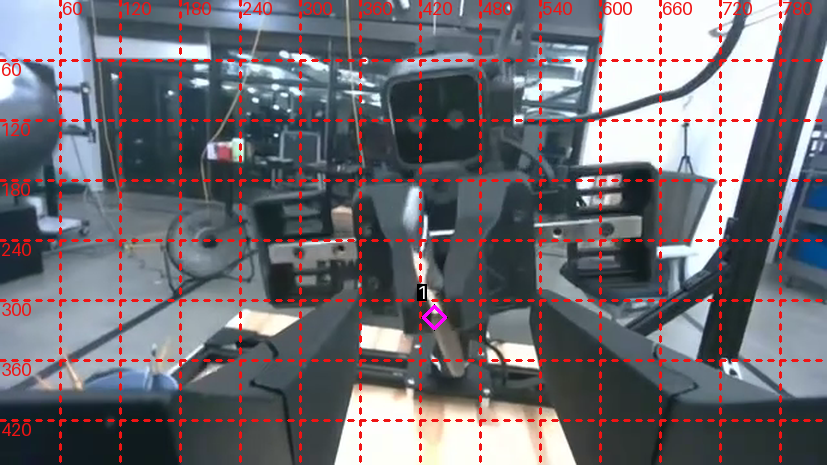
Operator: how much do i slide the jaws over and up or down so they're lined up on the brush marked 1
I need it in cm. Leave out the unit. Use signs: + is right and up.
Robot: -0.4, -1.3
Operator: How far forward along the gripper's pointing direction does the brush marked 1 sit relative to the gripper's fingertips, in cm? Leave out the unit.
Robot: 1.8
